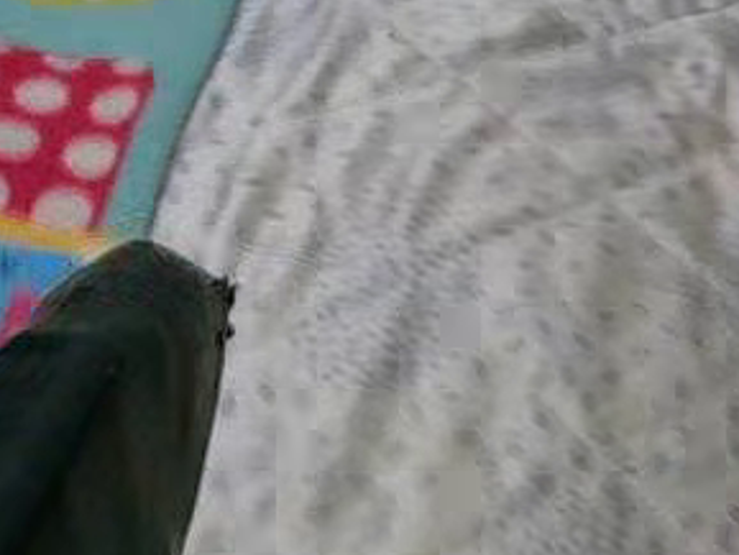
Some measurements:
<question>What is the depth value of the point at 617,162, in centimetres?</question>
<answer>Approximately 43.5 centimetres.</answer>
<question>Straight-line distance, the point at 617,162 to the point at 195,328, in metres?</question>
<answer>Approximately 0.365 metres.</answer>
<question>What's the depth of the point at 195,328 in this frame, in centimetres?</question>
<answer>Approximately 9.5 centimetres.</answer>
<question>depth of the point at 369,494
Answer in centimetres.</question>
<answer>Approximately 29.5 centimetres.</answer>
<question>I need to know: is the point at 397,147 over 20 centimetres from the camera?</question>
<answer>Yep.</answer>
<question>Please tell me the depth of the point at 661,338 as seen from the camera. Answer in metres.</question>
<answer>Approximately 0.359 metres.</answer>
